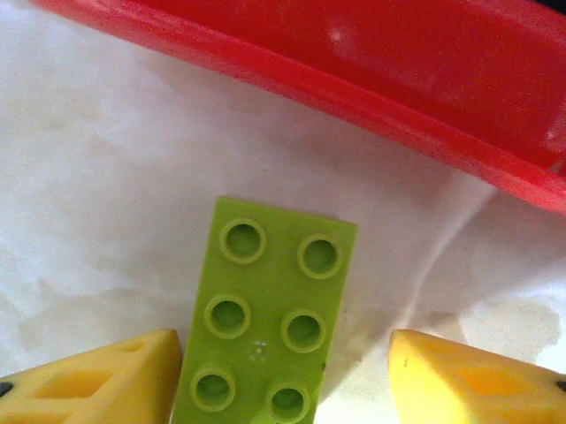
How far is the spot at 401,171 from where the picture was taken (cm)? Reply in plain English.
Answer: The z-distance from the camera to the spot at 401,171 is 9.5 centimetres.
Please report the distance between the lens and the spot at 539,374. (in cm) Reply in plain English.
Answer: Measured from the camera, the spot at 539,374 is 6.6 centimetres away.
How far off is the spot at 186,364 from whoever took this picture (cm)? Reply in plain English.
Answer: The spot at 186,364 is at a depth of 7.3 centimetres.
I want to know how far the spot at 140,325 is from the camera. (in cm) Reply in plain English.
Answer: The spot at 140,325 sits 9.3 centimetres from the camera.
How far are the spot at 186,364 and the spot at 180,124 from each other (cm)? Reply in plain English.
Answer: As the crow flies, the spot at 186,364 to the spot at 180,124 is 5.8 centimetres.
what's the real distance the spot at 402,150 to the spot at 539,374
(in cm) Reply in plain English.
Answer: From the spot at 402,150 to the spot at 539,374 it is 5.8 centimetres.
